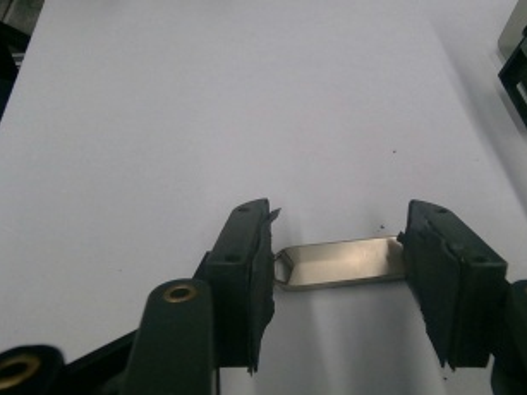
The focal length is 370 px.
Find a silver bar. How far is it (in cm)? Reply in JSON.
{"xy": [323, 265], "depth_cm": 9.3}
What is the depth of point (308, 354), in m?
0.097
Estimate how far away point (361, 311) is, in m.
0.103
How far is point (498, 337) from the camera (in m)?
0.066
